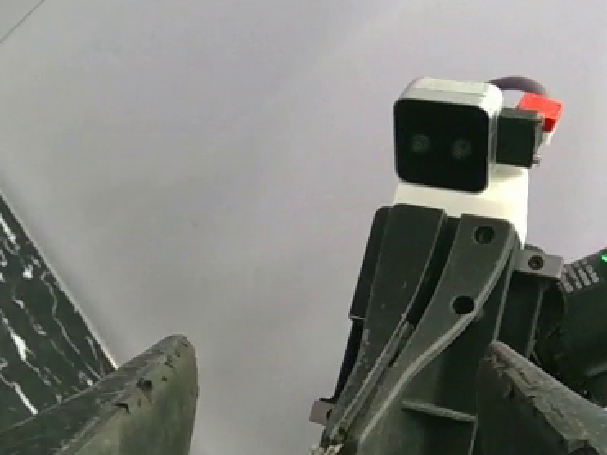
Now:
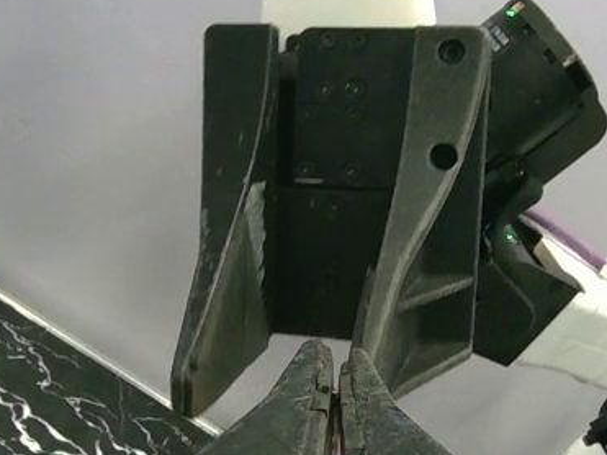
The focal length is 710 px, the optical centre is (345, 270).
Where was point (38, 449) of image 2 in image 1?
out of view
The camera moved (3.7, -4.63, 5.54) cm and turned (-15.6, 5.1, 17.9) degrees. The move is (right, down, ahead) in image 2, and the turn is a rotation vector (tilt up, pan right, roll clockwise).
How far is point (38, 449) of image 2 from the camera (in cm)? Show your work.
Match in image 1: out of view, so can't triangulate
Depth ~ 60.7 cm
